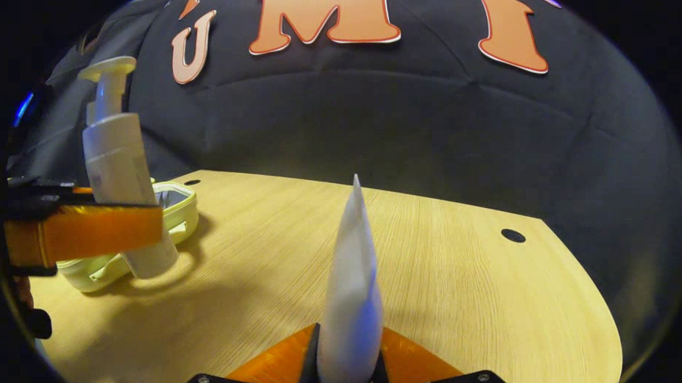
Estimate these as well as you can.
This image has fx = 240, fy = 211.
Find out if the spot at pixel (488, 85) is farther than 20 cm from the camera yes
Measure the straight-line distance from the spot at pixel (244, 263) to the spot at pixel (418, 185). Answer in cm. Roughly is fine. It comes to 42 cm.
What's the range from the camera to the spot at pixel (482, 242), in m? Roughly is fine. 0.34 m, roughly.
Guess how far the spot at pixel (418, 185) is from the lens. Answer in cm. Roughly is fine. Roughly 53 cm.
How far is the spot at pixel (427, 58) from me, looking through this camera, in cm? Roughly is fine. About 38 cm.
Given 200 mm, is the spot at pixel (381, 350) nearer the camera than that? yes
